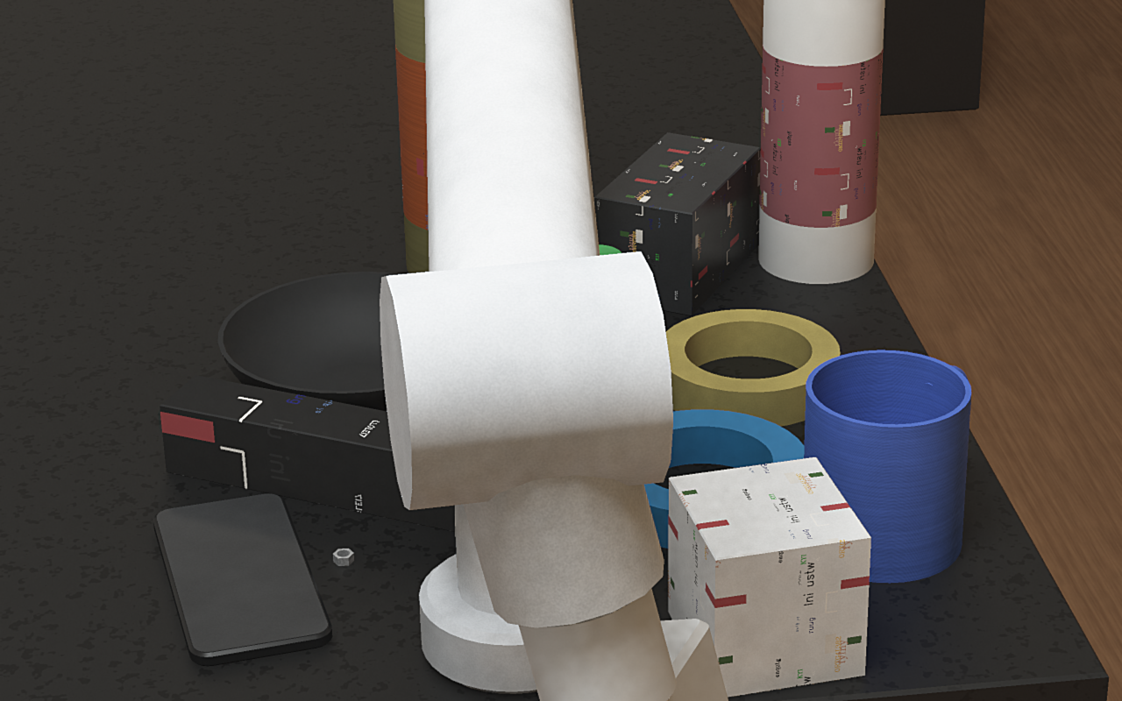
Looking at the box at pixel 685,215 and the mug at pixel 895,460, what sits nearer the lens is the mug.
The distance of the mug at pixel 895,460 from the box at pixel 685,215 is about 0.3 metres.
The direct distance between pixel 380,451 and the phone at pixel 240,580 works out to 0.1 metres.
Comparing the phone at pixel 240,580 with pixel 921,251, the object at greater depth is pixel 921,251.
Pixel 388,88 lies at a distance from pixel 800,200 of about 0.5 metres.
Of pixel 380,451 and pixel 800,200, the one in front from the camera's view is pixel 380,451.
